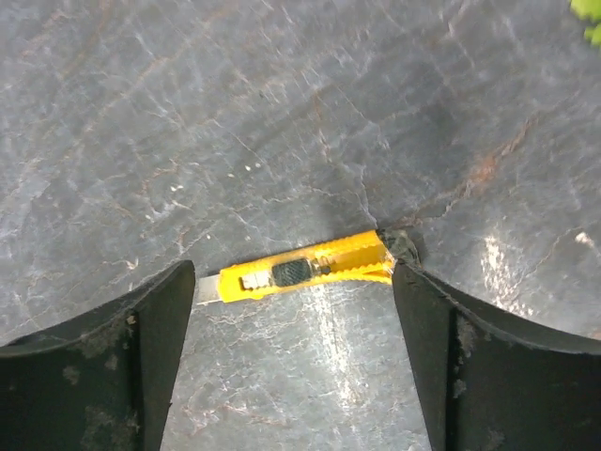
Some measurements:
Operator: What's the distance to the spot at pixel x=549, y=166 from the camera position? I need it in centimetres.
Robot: The camera is 17.8 centimetres from the spot at pixel x=549, y=166.
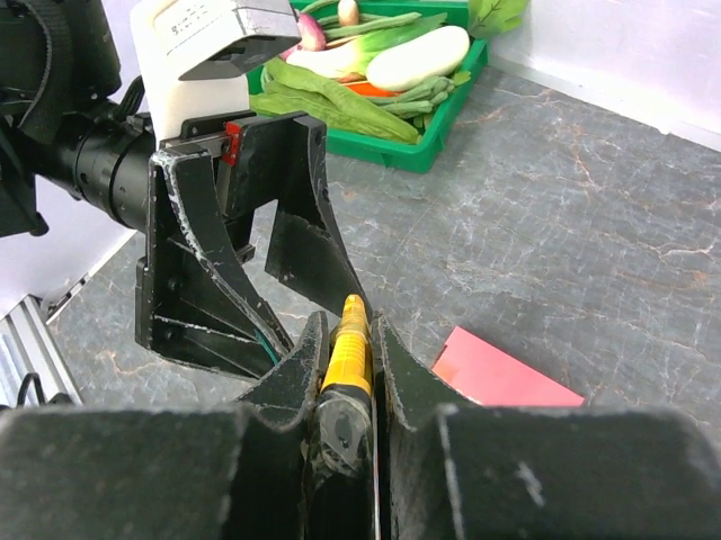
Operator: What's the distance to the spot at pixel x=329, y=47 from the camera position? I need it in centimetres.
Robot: The camera is 65.5 centimetres from the spot at pixel x=329, y=47.
